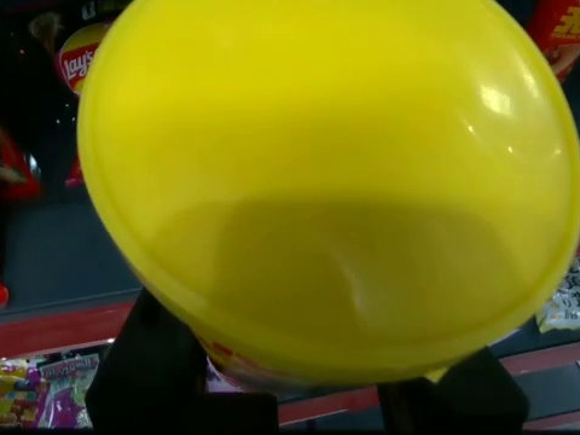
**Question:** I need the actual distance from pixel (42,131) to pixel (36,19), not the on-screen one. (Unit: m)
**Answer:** Somewhere around 0.144 m.

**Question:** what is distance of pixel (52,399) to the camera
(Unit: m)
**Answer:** Approximately 0.646 m.

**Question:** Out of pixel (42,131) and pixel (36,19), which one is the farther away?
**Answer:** Pixel (42,131), it's more distant.

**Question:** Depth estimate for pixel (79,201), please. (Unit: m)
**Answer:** Roughly 0.439 m from the viewpoint.

